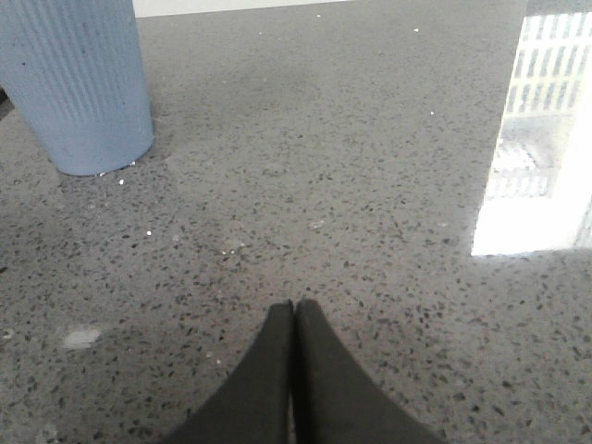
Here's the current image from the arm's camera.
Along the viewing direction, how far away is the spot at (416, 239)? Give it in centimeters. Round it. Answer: Depth: 20 cm.
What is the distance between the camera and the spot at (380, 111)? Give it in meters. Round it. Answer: It's 0.29 m away.
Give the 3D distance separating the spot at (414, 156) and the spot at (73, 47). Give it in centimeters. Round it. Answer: ~17 cm
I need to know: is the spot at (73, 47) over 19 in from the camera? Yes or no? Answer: No
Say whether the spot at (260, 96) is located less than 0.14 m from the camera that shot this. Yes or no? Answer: No
